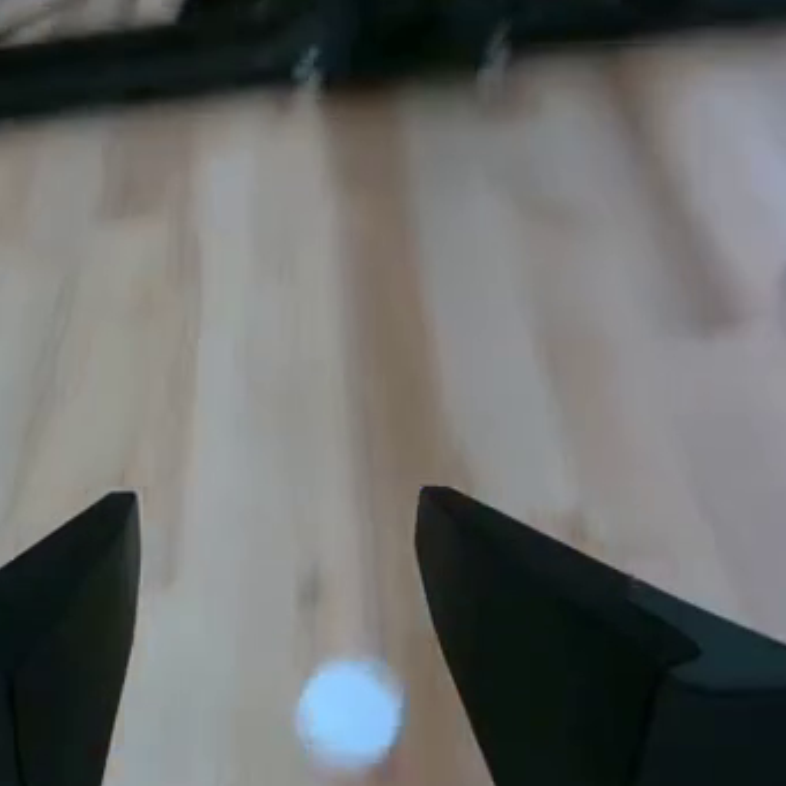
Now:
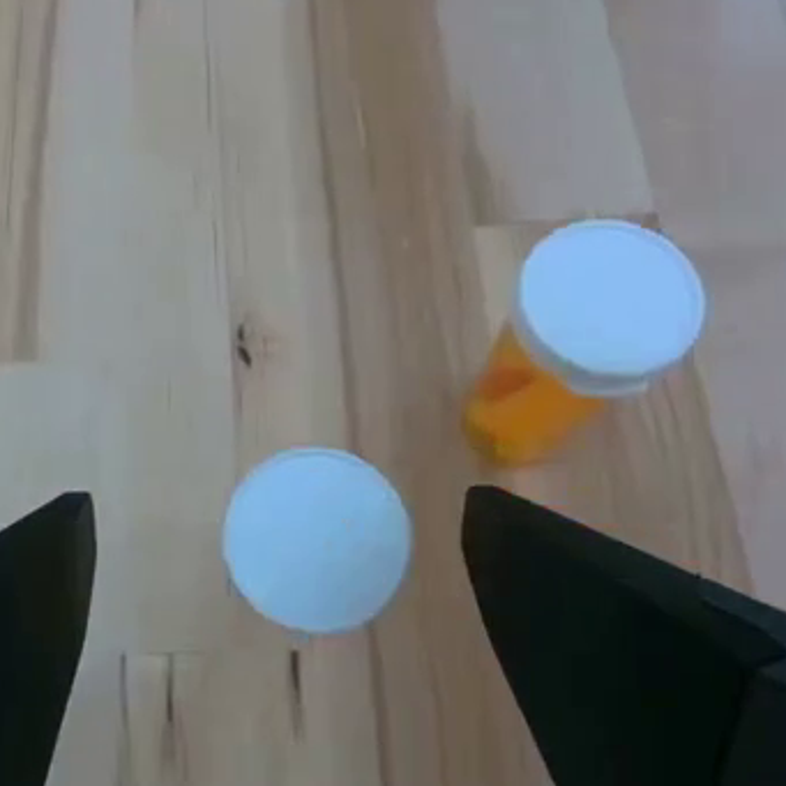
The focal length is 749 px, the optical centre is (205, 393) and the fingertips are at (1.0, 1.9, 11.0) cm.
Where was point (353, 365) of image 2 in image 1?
[380, 607]
